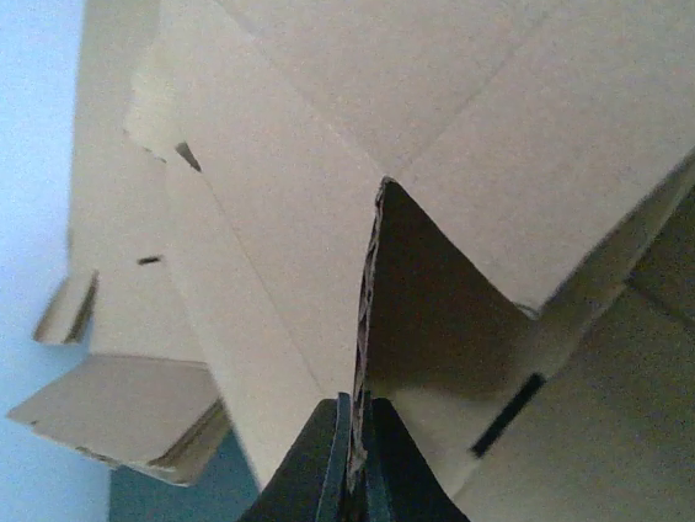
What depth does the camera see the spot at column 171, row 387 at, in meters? Depth: 0.245 m.
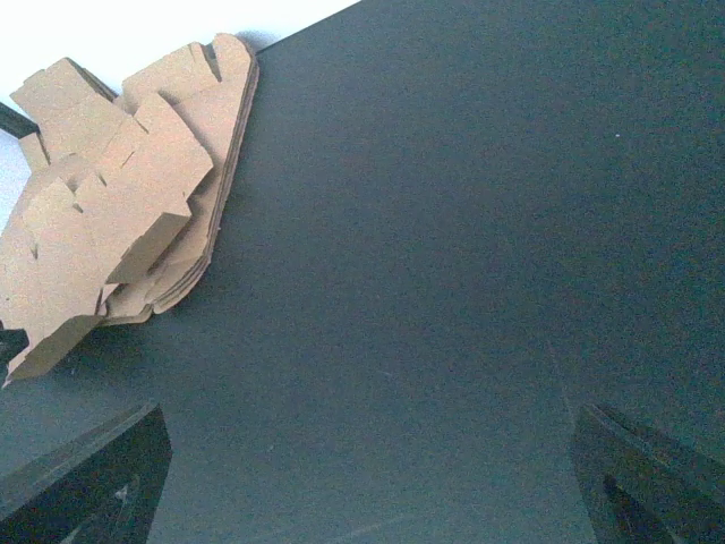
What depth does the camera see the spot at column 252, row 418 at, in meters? Depth: 0.329 m.
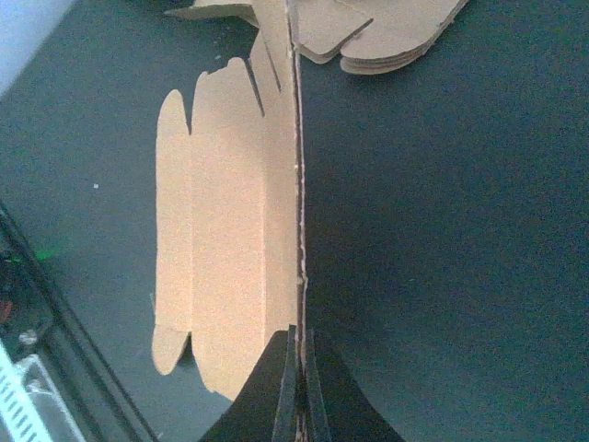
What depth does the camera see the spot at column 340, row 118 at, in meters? Depth: 0.326 m.
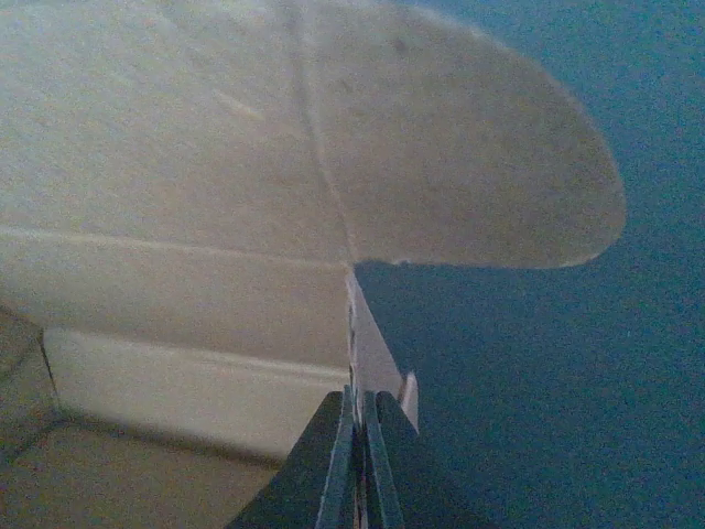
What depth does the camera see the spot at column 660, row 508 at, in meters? Depth: 0.153 m.
